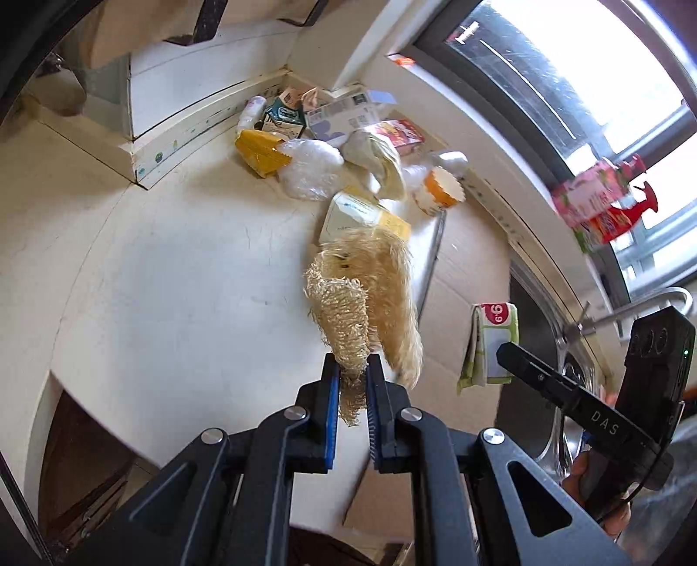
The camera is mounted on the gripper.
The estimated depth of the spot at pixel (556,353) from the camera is 19 inches.
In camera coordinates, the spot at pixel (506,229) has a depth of 19 inches.
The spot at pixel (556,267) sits 19 inches from the camera.
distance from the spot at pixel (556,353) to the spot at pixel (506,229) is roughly 12 inches
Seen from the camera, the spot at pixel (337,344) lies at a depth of 4 inches.
